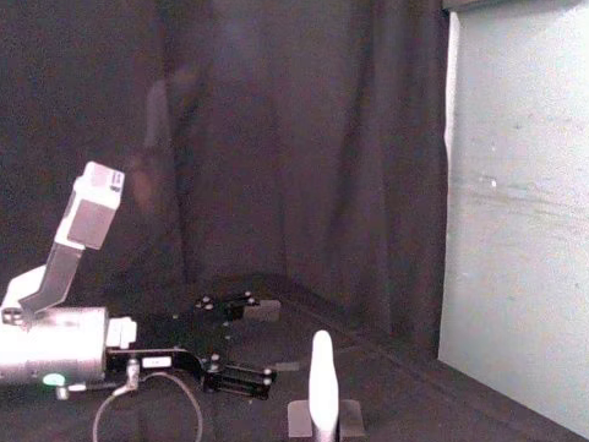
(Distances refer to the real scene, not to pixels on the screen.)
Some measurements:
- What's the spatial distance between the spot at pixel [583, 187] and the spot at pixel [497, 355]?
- Around 33.7 cm.
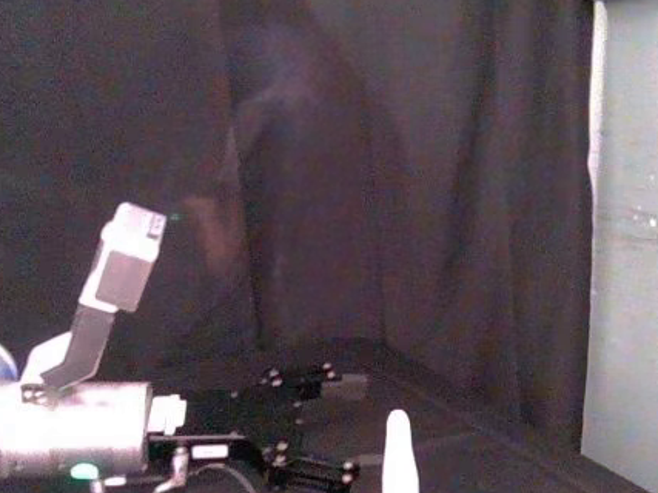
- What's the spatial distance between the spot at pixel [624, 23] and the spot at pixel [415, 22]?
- Around 27.9 cm.
